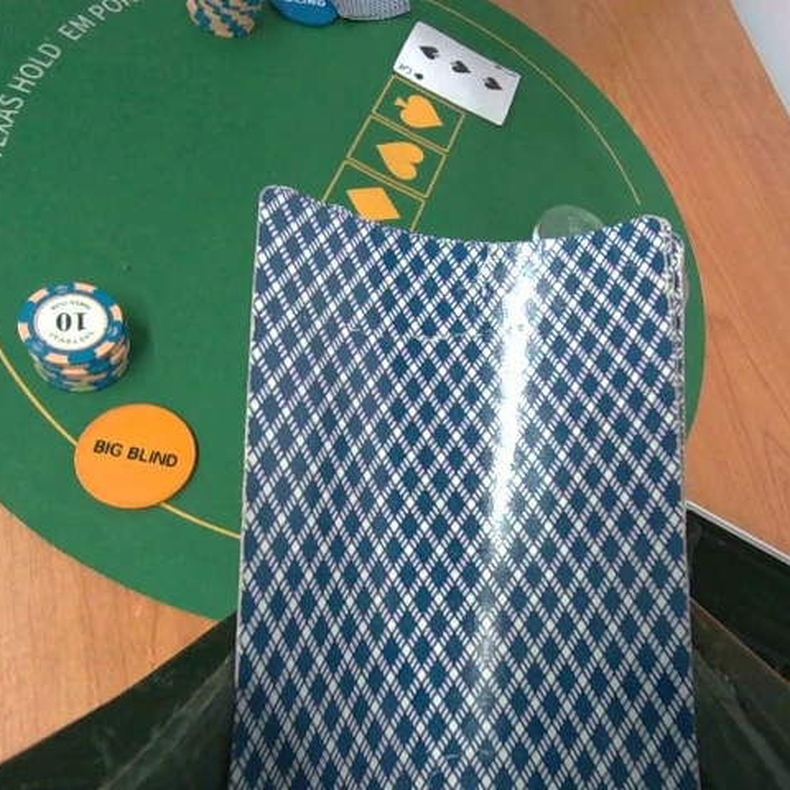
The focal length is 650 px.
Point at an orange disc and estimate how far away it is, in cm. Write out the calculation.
Pixel: (137, 451)
Opposite edges: (134, 405), (134, 507)
Span in pixels = 507 - 405 = 102 px
Physical span ≈ 4.8 cm
Depth = focal length · physical span / span in pixels = 650 · 4.8 / 102 = 30.6 cm
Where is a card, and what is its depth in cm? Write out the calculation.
Pixel: (433, 61)
Opposite edges: (404, 44), (511, 102)
Span in pixels = √((511 - 404)² + (102 - 44)²) = 122 px
Physical span ≈ 8.6 cm
Depth = focal length · physical span / span in pixels = 650 · 8.6 / 122 = 45.8 cm
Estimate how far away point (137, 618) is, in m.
0.270
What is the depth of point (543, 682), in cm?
7.5
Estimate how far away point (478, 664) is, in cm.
7.5
